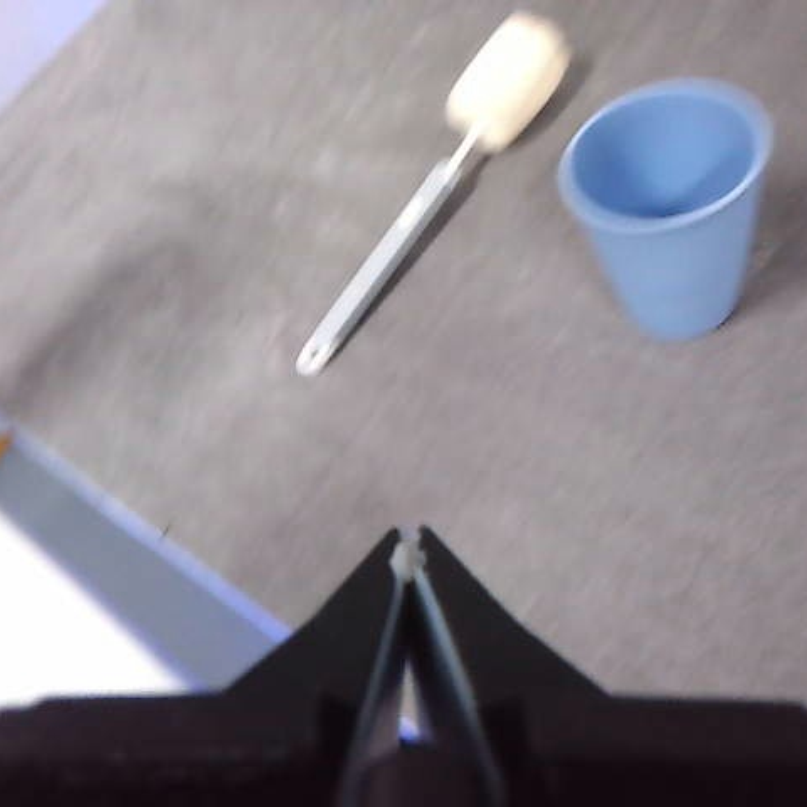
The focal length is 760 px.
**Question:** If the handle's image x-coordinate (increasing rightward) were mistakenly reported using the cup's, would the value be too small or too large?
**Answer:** Too large.

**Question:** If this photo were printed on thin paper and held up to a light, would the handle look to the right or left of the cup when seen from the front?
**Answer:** Left.

